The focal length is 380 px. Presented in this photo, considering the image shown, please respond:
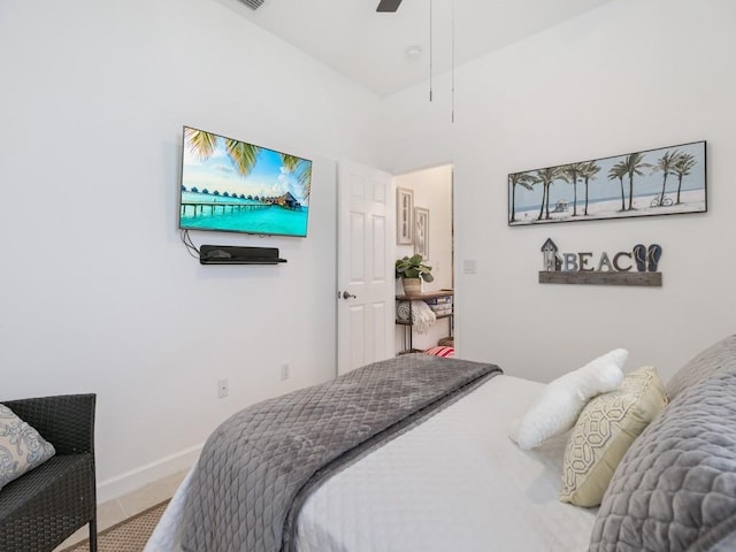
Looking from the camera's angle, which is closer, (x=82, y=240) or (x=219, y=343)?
(x=82, y=240)

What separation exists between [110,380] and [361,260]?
2073 mm

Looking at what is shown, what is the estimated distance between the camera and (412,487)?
39.7 inches

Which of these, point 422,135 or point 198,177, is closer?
point 198,177

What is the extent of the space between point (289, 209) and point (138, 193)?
98 centimetres

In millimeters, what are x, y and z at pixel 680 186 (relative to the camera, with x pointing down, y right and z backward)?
(-548, 1919, -2307)

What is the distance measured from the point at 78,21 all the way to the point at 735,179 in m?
3.70

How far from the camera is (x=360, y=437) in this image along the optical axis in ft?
4.02

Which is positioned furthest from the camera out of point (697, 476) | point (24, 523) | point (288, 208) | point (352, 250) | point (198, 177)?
point (352, 250)

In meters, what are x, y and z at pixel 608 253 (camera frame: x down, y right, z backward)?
(-0.15, 1.65, -2.57)

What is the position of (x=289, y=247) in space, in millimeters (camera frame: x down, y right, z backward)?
(-223, -623, -2971)

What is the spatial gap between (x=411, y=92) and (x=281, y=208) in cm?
190

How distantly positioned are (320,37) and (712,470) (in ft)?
10.8

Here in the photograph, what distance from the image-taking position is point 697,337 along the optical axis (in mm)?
2275

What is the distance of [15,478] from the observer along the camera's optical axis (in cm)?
132

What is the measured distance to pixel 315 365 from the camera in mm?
3195

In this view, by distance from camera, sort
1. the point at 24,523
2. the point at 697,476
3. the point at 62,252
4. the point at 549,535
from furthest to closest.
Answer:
1. the point at 62,252
2. the point at 24,523
3. the point at 549,535
4. the point at 697,476

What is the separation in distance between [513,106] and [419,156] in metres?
0.91

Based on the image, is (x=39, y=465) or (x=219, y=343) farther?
(x=219, y=343)

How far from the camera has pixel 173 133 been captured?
2.29 meters

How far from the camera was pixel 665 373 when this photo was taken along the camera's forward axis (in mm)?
2393

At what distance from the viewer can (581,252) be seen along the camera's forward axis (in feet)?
8.82

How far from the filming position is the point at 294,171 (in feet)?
9.22
